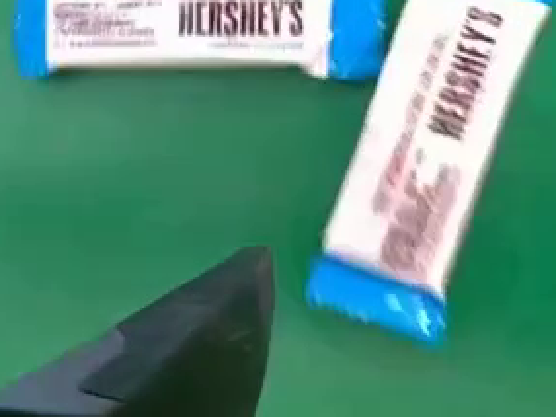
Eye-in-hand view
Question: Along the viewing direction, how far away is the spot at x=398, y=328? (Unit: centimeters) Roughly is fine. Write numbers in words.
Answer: Fifteen centimetres

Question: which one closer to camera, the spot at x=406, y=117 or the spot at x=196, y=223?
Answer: The spot at x=406, y=117

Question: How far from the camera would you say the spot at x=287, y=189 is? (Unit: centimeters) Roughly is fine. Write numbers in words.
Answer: Sixteen centimetres

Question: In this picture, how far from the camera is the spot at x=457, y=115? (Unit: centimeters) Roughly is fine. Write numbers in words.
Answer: Fourteen centimetres

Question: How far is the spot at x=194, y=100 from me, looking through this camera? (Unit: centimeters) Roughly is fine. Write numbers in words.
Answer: Seventeen centimetres

